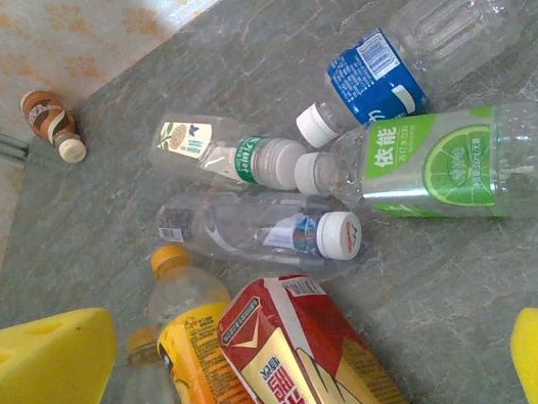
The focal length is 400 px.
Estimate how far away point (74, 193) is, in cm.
56.3
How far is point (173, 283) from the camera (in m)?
0.312
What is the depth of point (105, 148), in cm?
55.5
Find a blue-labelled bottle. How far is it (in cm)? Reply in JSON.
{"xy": [461, 21], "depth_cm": 24.5}
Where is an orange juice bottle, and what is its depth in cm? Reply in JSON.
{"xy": [188, 302], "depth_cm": 29.3}
